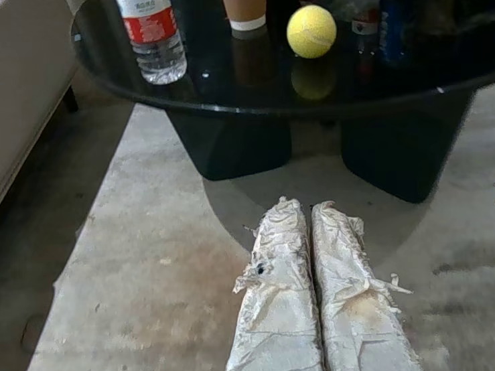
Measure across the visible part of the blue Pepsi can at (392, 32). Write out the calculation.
Actual span ≈ 4.9 cm
Endpoints: (379, 32), (413, 33)
Span in pixels = √((413 − 379)² + (33 − 32)²) = 34 px
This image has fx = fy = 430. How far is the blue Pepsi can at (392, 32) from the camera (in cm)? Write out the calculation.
Depth = focal length × actual span ÷ span in pixels = 430 × 4.9 ÷ 34 = 62.0 cm
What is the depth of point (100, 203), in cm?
112.3
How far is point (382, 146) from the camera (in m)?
0.933
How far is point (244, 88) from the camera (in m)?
0.572
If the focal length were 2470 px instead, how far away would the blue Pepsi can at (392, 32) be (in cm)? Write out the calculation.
Depth = focal length × actual span ÷ span in pixels = 2470 × 4.9 ÷ 34 = 356.0 cm
